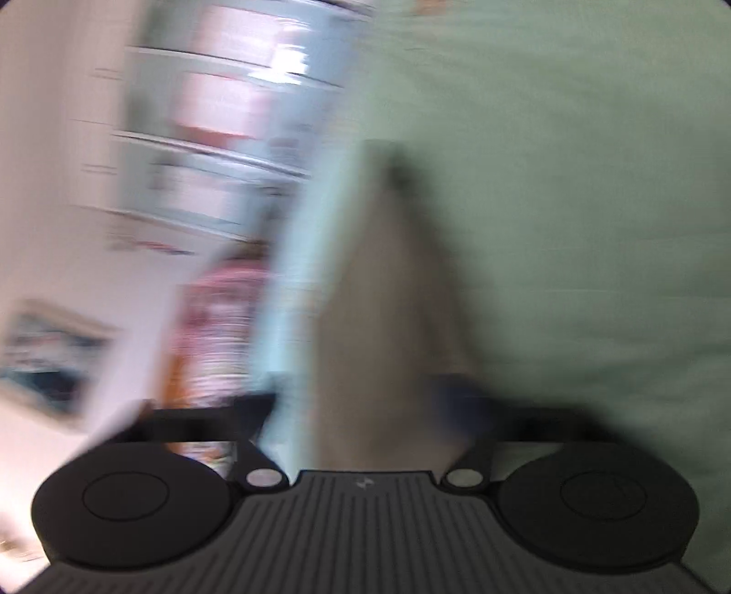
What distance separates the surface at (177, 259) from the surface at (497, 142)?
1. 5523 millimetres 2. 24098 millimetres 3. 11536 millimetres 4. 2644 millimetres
4.

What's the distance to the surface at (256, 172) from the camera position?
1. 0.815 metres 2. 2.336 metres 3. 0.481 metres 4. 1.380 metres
2.

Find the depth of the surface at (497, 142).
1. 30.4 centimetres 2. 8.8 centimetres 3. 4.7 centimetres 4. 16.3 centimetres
4.

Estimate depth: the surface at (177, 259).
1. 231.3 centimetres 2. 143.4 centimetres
1.

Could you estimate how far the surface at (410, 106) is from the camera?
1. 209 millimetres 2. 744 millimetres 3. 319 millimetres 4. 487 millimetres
3.

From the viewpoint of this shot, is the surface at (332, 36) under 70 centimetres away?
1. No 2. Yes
1.

